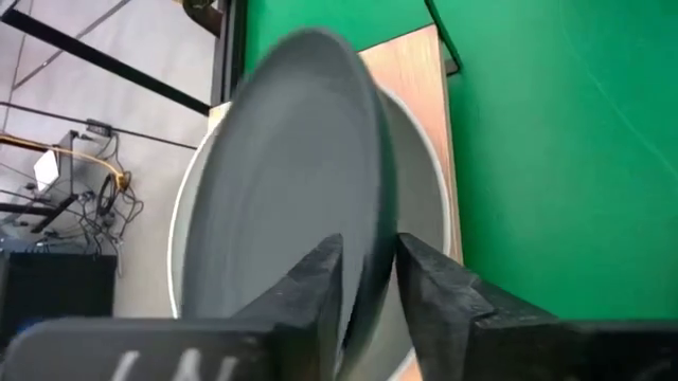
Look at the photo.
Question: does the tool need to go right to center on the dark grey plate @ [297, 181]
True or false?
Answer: False

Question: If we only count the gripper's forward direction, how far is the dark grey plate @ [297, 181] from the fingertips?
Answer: 78 millimetres

